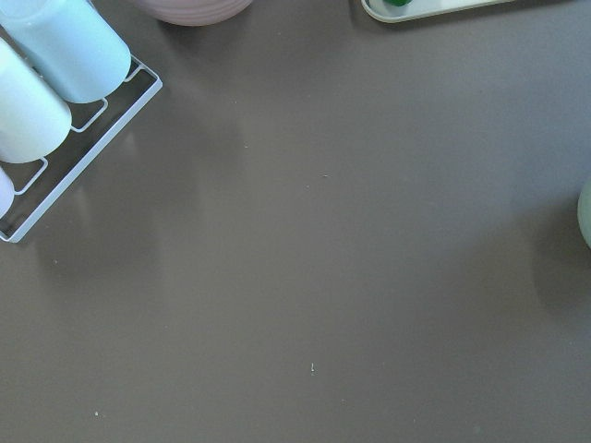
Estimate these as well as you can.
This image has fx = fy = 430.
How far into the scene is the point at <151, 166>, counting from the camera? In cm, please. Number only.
44.7
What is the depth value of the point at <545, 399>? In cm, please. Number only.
40.9
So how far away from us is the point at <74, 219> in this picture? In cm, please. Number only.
43.5
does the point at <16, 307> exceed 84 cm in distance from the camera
No.
